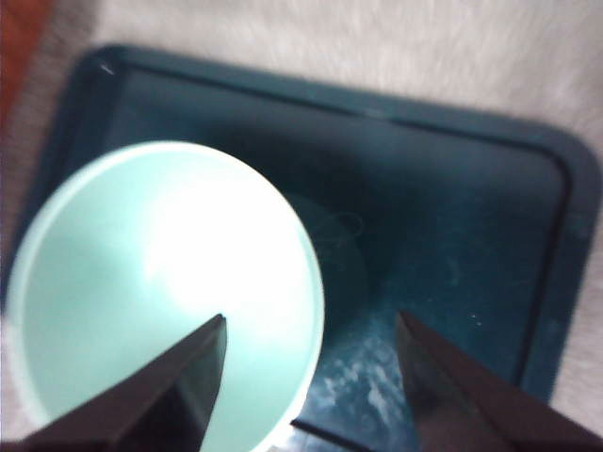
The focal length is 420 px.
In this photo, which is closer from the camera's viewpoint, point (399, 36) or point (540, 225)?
point (540, 225)

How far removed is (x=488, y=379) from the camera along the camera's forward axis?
8.3 cm

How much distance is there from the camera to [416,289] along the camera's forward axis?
184mm

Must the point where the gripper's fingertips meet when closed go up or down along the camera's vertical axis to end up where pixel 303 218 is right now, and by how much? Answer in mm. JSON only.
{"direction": "up", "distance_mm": 32}

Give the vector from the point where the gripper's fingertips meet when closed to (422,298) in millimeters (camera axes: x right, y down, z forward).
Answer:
(48, 2, 60)

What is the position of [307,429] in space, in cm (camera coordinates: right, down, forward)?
(-0.1, 9.0, 18.8)

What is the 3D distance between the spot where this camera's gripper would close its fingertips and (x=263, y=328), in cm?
7.5

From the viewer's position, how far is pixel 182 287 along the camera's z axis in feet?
0.680

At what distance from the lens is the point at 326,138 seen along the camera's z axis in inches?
7.96

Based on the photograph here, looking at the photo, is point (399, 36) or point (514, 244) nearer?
point (514, 244)

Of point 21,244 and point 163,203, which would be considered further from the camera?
point 21,244

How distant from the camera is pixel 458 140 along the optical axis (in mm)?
188

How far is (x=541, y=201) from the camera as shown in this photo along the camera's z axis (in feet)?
0.580

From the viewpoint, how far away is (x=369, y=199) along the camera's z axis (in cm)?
19.4

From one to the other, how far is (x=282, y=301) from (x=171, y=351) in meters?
0.094

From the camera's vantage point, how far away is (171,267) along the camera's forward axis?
208 mm

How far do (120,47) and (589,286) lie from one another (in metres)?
0.254

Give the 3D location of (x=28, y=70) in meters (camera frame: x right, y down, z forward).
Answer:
(-0.166, -0.092, 0.251)

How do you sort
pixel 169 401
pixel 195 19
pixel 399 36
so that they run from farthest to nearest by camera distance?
pixel 195 19 → pixel 399 36 → pixel 169 401

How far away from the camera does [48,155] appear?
0.774 ft

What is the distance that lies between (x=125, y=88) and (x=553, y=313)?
23.3cm

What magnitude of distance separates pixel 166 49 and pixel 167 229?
0.101 m

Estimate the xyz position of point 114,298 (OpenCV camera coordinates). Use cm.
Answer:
(-8.9, 3.4, 19.6)

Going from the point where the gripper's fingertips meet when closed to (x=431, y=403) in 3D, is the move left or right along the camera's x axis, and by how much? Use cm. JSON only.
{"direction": "right", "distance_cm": 2.6}

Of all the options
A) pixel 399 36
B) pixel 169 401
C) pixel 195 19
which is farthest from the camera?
pixel 195 19

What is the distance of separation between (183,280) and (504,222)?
0.149m

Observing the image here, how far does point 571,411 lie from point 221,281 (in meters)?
0.157
